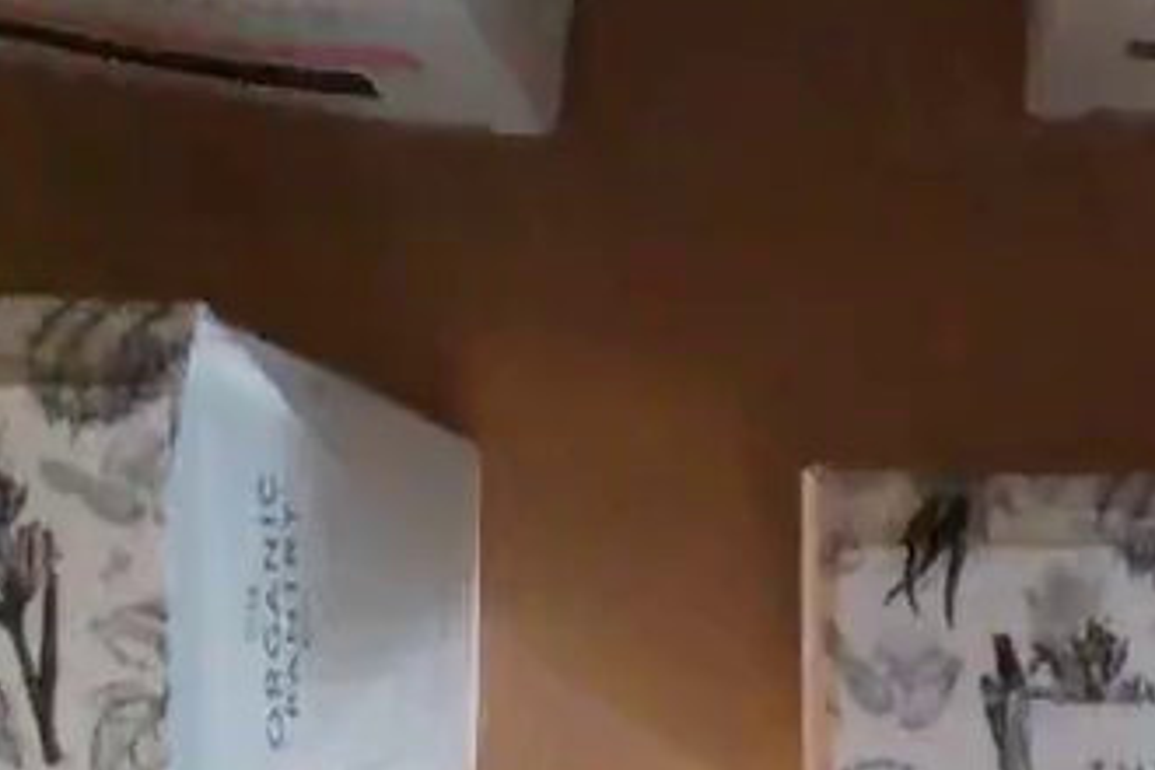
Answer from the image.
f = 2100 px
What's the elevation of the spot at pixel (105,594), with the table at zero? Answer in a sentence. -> Measured up from the table, the spot at pixel (105,594) is at 0.190 meters.
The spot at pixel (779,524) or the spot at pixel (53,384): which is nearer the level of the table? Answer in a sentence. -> Of the spot at pixel (779,524) and the spot at pixel (53,384), the spot at pixel (779,524) is lower.
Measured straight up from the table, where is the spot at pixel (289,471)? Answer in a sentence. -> Measured up from the table, the spot at pixel (289,471) is at 0.160 meters.
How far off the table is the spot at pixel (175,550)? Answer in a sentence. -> Relative to the table, the height of the spot at pixel (175,550) is 0.188 meters.
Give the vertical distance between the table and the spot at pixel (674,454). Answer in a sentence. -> The spot at pixel (674,454) is 0.000 meters above the table.
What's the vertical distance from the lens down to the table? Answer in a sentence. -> The camera is 0.404 meters above the table.
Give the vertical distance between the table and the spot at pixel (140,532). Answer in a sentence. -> Relative to the table, the height of the spot at pixel (140,532) is 0.190 meters.
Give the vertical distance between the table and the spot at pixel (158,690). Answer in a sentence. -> Relative to the table, the height of the spot at pixel (158,690) is 0.189 meters.
